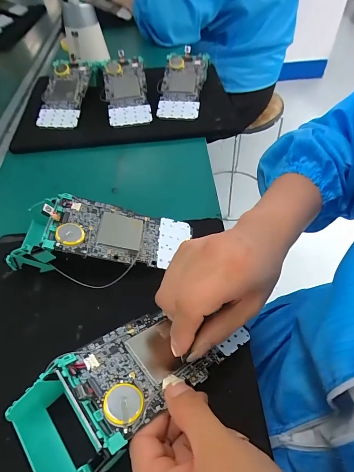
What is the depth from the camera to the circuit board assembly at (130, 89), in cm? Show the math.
Opposite edges: (120, 51), (132, 126)
Real span parallel to the image plane ~ 12.2 cm
Apparent span = sqrt((132 - 120)**2 + (126 - 51)**2) = 76 px
Focal length ~ 290 px
Distance = focal length * real span / apparent span = 290 * 12.2 / 76 = 46.6 cm
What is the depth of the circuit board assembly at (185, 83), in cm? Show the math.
Opposite edges: (188, 46), (173, 120)
Real span parallel to the image plane ~ 12.1 cm
Apparent span = sqrt((188 - 173)**2 + (120 - 46)**2) = 76 px
Distance = focal length * real span / apparent span = 290 * 12.1 / 76 = 46.2 cm
